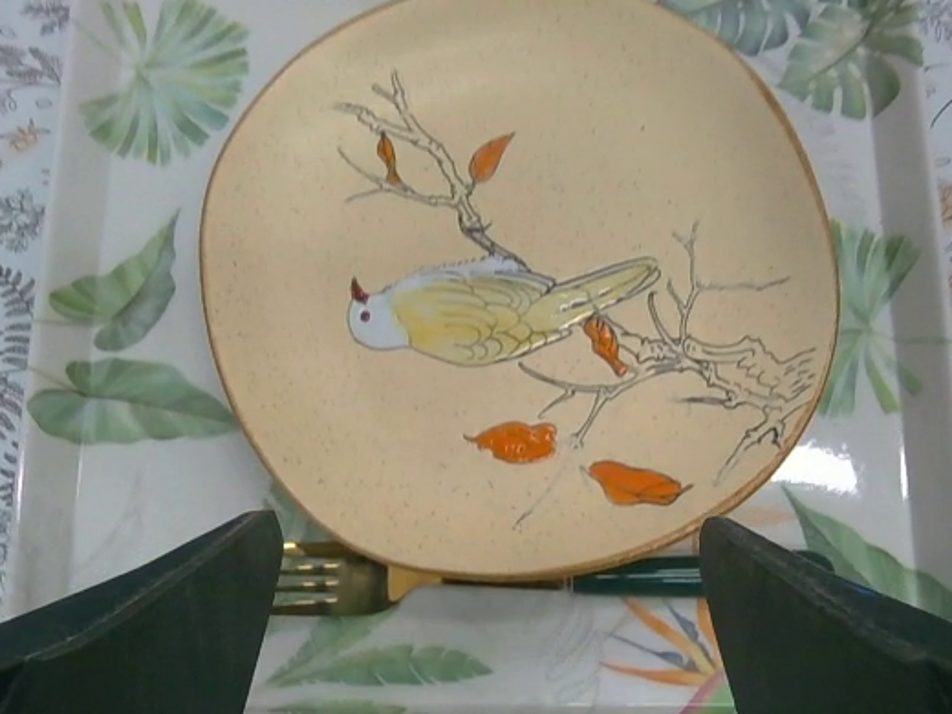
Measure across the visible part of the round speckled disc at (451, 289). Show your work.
True span: about 19.8 cm
Edges: (204, 289), (835, 289)
Span in the image = 835 - 204 = 631 px
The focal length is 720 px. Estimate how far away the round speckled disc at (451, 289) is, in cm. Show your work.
Distance = focal length * true span / span in the image = 720 * 19.8 / 631 = 22.6 cm
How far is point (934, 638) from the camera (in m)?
0.08
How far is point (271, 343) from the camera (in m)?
0.23
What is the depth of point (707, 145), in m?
0.24
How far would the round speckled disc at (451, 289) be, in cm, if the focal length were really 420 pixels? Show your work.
Distance = focal length * true span / span in the image = 420 * 19.8 / 631 = 13.2 cm
